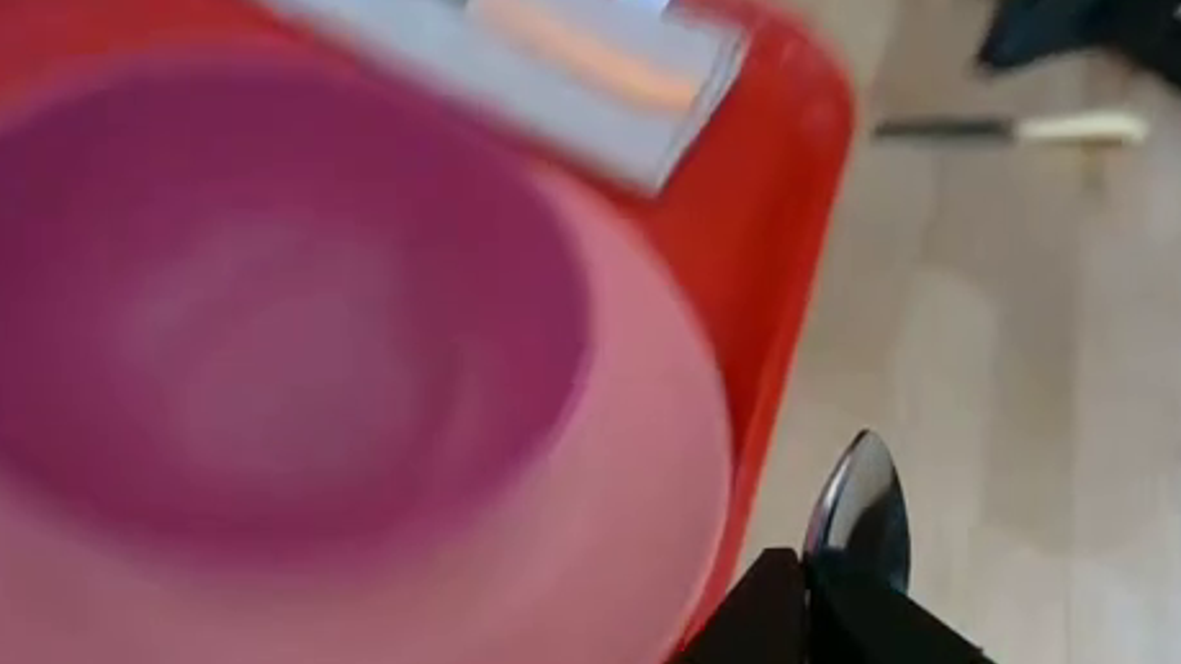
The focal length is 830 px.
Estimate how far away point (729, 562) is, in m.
0.270
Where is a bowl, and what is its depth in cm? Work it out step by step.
Pixel: (240, 284)
Edges: (238, 52), (238, 549)
Span in the image = 549 - 52 = 497 px
Real span ≈ 14.0 cm
Distance from the camera = focal length × real span / span in the image = 830 × 14.0 / 497 = 23.4 cm
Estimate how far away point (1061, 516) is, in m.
0.362
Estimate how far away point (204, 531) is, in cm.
23.2
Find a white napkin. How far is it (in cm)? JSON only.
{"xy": [389, 19], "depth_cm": 35.7}
